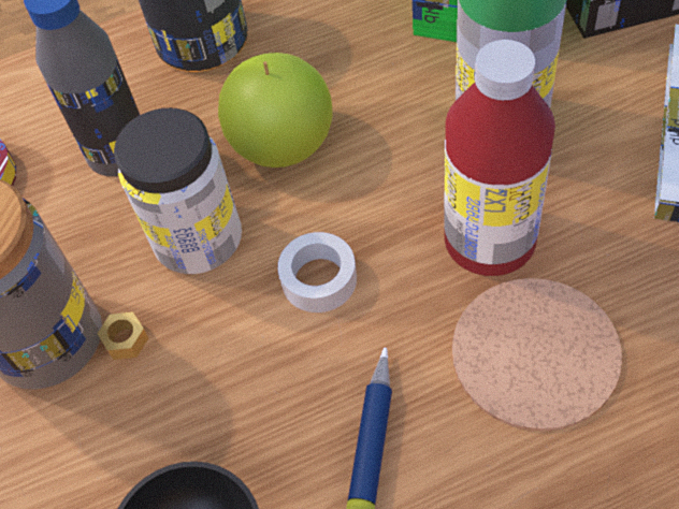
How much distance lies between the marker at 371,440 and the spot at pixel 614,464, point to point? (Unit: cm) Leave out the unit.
14

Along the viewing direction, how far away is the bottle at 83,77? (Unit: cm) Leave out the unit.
59

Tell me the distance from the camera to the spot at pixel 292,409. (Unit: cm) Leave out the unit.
57

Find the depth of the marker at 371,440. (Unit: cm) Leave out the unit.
54

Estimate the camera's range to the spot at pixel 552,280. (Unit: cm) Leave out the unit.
60

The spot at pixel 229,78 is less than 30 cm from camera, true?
No.

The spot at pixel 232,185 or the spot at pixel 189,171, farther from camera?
spot at pixel 232,185

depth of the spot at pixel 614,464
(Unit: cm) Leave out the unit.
53

